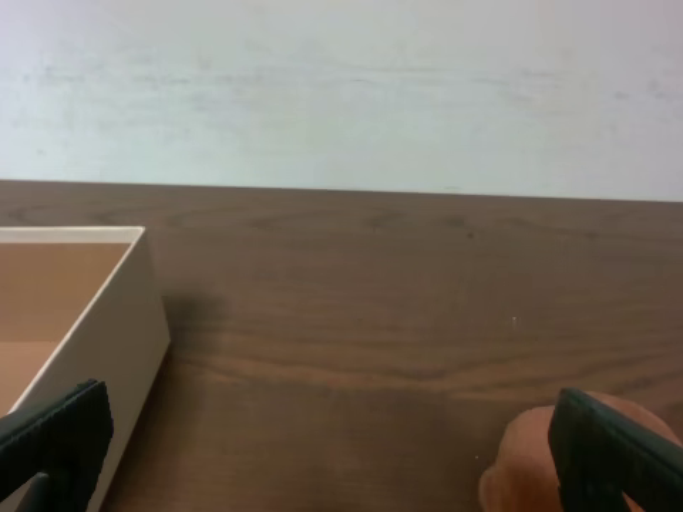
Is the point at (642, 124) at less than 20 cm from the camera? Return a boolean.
False
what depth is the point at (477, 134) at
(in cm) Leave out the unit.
55.8
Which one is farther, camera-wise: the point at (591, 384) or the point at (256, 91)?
point at (256, 91)
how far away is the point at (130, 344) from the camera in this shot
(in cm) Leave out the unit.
27.3
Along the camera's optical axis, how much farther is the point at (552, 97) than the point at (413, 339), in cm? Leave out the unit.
16.4
